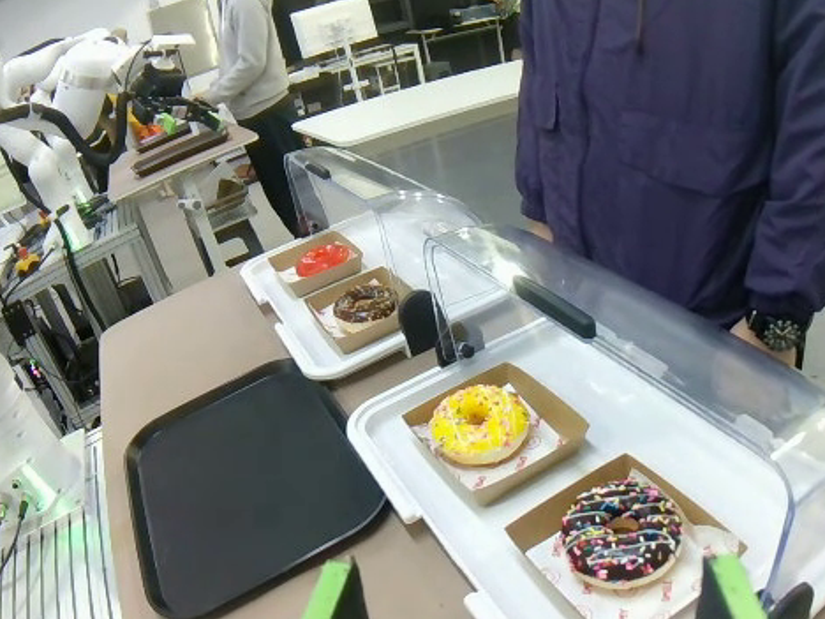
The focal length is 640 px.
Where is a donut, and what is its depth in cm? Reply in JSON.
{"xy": [621, 529], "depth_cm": 46.0}
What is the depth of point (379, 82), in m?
4.137
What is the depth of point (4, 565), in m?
0.725
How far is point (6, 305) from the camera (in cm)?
172.5
